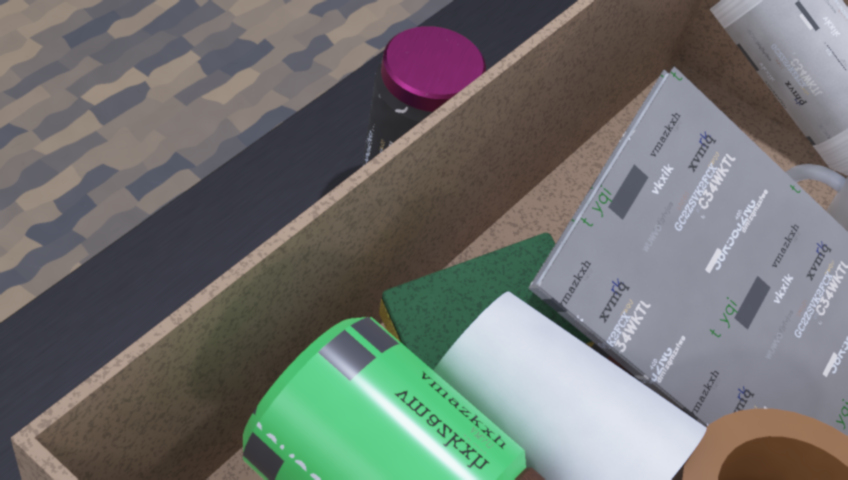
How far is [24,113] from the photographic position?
1.706m

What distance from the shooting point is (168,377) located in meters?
0.540

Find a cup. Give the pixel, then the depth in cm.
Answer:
(565,400), 53.6 cm

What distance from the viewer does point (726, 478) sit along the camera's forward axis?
0.582 meters

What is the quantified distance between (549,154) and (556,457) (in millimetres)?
313

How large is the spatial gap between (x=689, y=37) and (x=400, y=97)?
30.1 centimetres

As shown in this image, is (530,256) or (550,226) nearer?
(530,256)

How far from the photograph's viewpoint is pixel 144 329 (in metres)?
0.712

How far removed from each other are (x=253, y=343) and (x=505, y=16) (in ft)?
1.421

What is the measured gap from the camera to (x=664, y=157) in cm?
61.4

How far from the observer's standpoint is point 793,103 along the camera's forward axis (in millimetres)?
726

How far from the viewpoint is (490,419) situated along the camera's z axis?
547 millimetres

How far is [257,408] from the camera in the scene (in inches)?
19.87

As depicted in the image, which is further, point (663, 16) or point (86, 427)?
point (663, 16)

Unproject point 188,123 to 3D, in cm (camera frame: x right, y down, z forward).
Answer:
(-34.2, -16.9, 173.8)

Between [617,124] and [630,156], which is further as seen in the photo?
[617,124]

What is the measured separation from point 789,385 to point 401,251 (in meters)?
0.225

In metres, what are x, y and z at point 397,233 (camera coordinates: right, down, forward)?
(-0.015, -0.004, 0.663)
